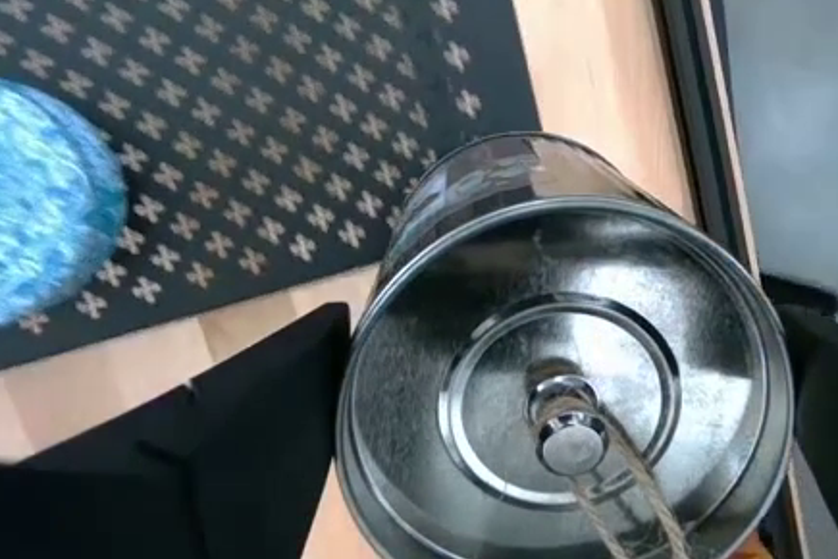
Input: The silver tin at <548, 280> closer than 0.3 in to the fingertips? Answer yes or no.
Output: No.
